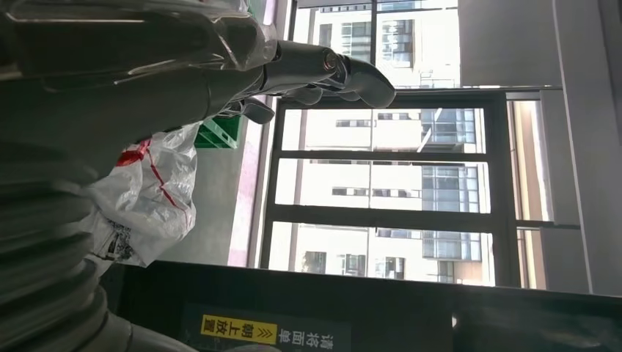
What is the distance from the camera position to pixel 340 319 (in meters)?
0.330

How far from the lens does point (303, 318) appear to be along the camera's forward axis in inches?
13.28

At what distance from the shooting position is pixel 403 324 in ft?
1.044

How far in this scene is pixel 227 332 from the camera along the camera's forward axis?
1.141 feet

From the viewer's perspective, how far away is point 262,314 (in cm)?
34.6

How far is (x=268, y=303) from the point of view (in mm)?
348
